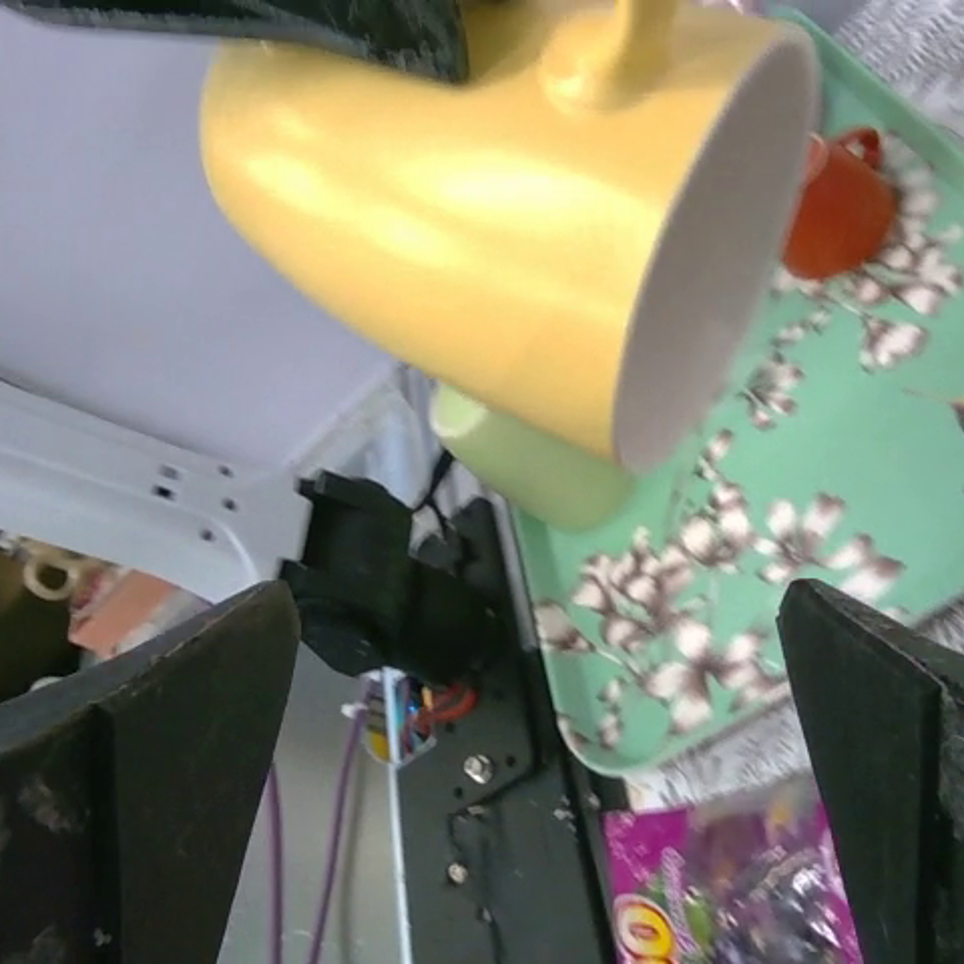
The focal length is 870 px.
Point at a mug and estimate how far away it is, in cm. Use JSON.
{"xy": [487, 223], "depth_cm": 13.1}
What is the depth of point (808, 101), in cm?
14.8
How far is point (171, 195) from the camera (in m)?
0.615
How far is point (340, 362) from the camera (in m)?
0.752
